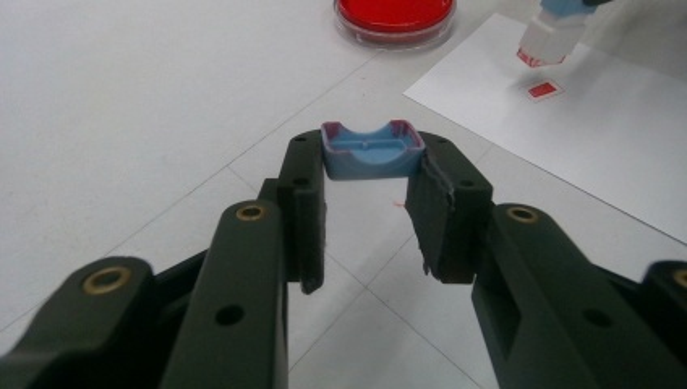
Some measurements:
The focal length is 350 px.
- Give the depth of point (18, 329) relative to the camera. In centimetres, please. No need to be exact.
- About 13 centimetres.
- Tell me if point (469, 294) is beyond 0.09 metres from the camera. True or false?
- true
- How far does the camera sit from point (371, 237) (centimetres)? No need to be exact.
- Maybe 15 centimetres.
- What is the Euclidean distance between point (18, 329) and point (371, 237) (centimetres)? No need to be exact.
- Roughly 14 centimetres.
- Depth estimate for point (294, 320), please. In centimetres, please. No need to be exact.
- About 13 centimetres from the camera.
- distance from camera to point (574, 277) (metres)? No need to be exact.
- Somewhere near 0.06 metres.
